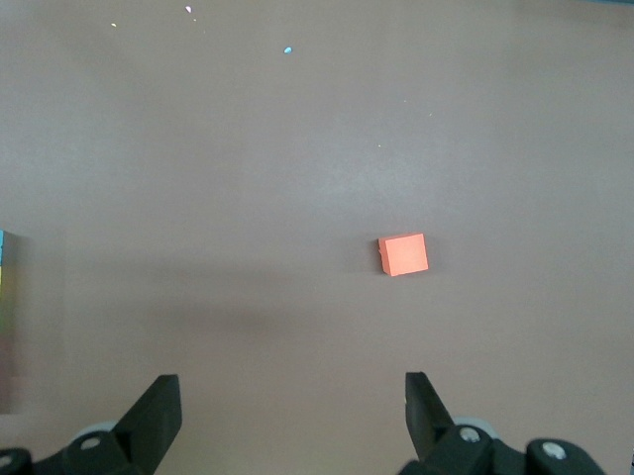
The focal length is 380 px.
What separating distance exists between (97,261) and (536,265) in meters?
0.77

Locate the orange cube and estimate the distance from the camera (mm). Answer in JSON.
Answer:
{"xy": [404, 253], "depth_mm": 611}

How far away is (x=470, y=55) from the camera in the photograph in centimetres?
65.2

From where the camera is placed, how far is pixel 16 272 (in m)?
0.65

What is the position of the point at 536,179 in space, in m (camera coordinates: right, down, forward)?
(0.381, -0.105, 0.668)

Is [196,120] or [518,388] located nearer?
[196,120]

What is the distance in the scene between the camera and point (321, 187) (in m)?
0.66

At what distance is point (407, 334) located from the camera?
68.2cm

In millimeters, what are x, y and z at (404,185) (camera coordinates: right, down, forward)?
(148, -93, 664)

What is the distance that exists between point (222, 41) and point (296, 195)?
0.29 meters

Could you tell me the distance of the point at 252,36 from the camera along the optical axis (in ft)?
2.10

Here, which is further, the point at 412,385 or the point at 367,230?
the point at 367,230

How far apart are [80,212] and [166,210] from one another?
0.15m

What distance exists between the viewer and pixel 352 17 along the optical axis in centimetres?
64.2

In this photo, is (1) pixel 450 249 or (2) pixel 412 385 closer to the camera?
(2) pixel 412 385

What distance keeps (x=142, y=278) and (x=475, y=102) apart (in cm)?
65.2

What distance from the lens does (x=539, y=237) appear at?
0.68 metres

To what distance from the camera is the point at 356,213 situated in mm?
665
